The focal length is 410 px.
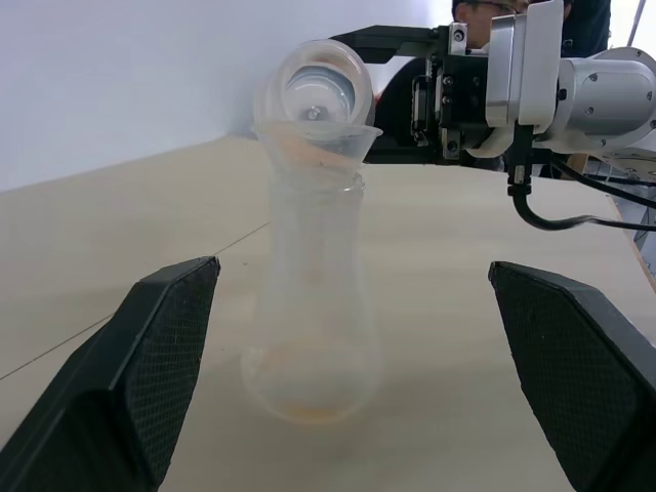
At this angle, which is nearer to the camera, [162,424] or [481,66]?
[162,424]

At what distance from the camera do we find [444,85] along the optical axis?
215 millimetres

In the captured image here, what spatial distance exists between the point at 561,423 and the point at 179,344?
0.07 metres

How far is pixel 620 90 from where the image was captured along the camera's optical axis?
223 millimetres

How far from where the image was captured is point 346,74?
19.9 cm

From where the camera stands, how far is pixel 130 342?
61 millimetres

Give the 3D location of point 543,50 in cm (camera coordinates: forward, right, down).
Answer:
(19.5, 10.6, -9.7)

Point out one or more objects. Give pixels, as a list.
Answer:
- funnel [317, 138]

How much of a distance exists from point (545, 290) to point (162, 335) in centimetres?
7.1

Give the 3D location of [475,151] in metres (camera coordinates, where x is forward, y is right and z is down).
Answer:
(0.241, 0.088, -0.058)

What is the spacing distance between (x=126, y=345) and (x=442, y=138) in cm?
20.8

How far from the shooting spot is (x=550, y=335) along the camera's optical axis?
75 millimetres

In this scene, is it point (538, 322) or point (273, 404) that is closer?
point (538, 322)

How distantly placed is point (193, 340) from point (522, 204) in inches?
8.41

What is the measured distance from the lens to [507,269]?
3.72 inches

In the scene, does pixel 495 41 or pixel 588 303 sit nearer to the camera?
pixel 588 303

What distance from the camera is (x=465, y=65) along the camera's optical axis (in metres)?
0.21

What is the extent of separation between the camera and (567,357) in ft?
0.23
